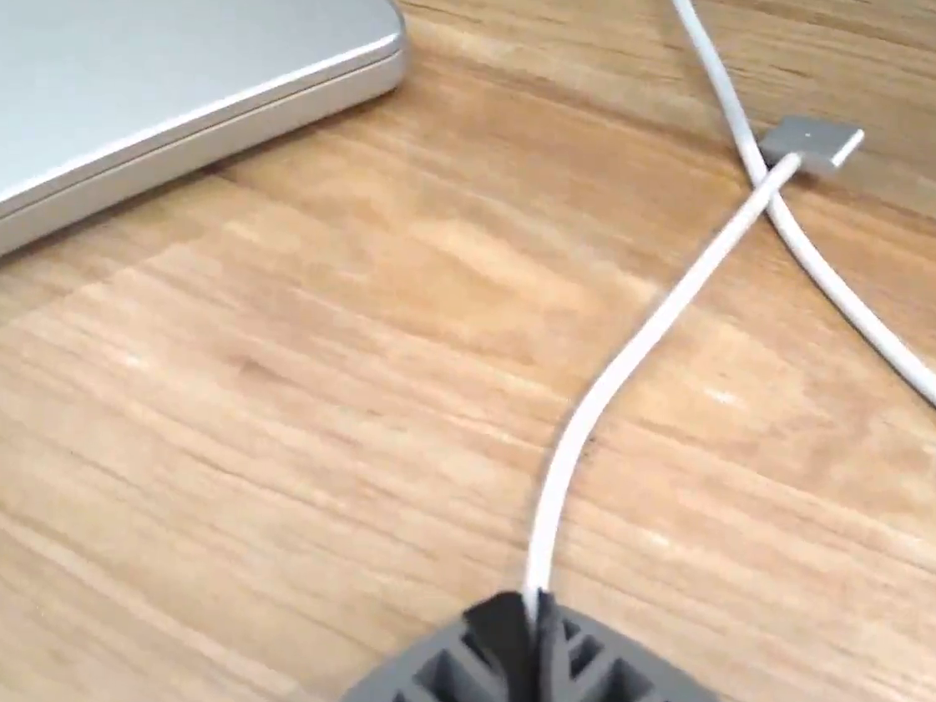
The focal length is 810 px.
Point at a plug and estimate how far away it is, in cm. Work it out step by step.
Position in the image: (815, 142)
Edge pixels: (759, 137), (852, 153)
Apparent size = sqrt((852 - 759)**2 + (153 - 137)**2) = 94 px
Actual size ~ 1.9 cm
Depth = focal length * actual size / apparent size = 810 * 1.9 / 94 = 16.4 cm
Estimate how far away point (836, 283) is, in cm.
15.1
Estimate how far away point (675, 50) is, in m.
0.186
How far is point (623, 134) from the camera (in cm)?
17.2
